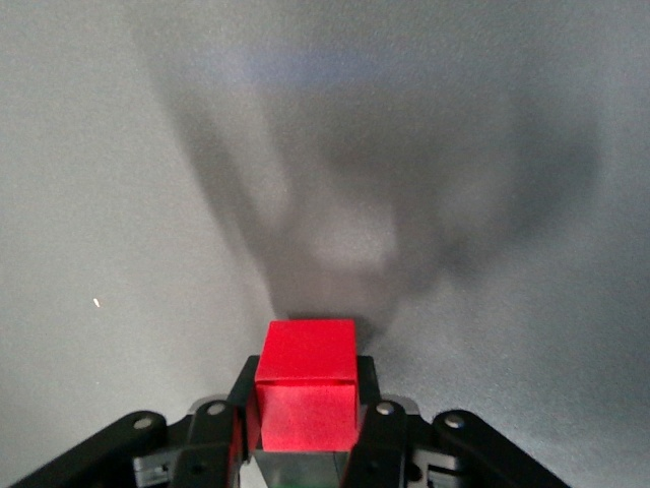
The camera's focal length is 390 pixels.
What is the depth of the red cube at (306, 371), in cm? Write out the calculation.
Actual size ≈ 4.6 cm
Edge pixels: (306, 320), (306, 450)
Size in the image = 450 - 320 = 130 px
Depth = focal length · actual size / size in the image = 390 · 4.6 / 130 = 13.8 cm
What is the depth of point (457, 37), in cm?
10.9
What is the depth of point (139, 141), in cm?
13.5
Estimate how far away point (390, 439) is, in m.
0.098
